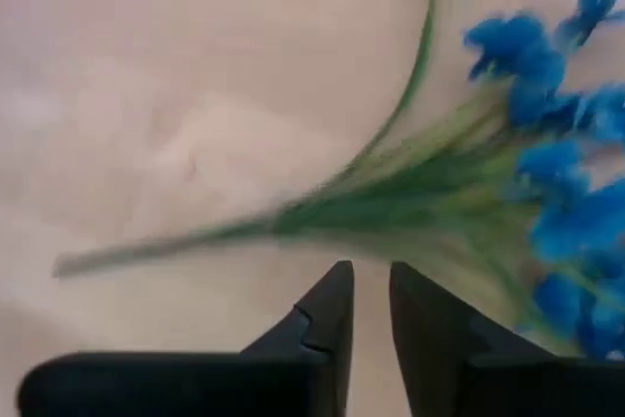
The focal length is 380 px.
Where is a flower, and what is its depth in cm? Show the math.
Position in the image: (585, 226)
Edges: (581, 200), (599, 247)
Span in the image = √((599 - 581)² + (247 - 200)²) = 50 px
Real span ≈ 1.9 cm
Distance = focal length × real span / span in the image = 380 × 1.9 / 50 = 14.4 cm
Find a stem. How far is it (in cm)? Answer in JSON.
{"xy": [160, 248], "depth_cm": 19.0}
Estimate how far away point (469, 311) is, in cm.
7.4
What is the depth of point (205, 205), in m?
0.190
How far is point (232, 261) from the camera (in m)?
0.186
